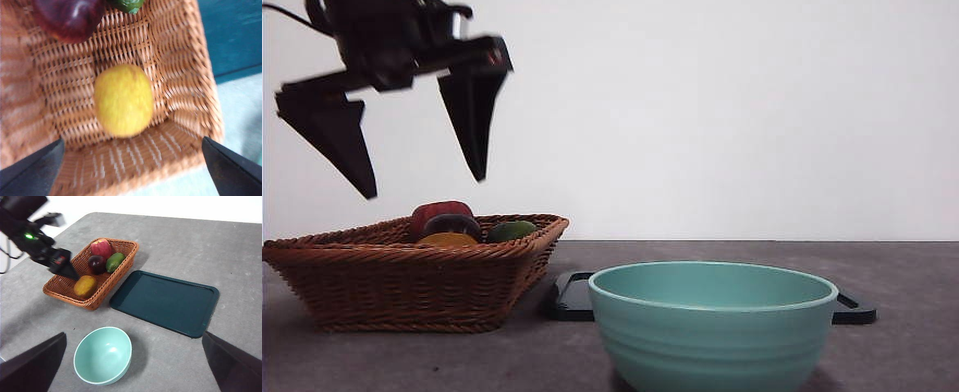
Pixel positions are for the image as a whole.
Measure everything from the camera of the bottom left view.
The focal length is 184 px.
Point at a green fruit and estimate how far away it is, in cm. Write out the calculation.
Pixel: (115, 262)
Edges: (106, 270), (121, 253)
Size in pixels = √((121 − 106)² + (270 − 253)²) = 23 px
Physical size ≈ 7.5 cm
Depth = focal length × physical size ÷ size in pixels = 184 × 7.5 ÷ 23 = 60.0 cm
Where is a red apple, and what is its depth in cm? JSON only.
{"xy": [101, 248], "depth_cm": 60.9}
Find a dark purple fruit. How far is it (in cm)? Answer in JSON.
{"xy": [96, 263], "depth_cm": 57.6}
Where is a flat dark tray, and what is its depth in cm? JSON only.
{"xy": [164, 302], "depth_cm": 48.9}
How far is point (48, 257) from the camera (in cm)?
42.3
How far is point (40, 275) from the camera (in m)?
0.691
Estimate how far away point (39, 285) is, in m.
0.653
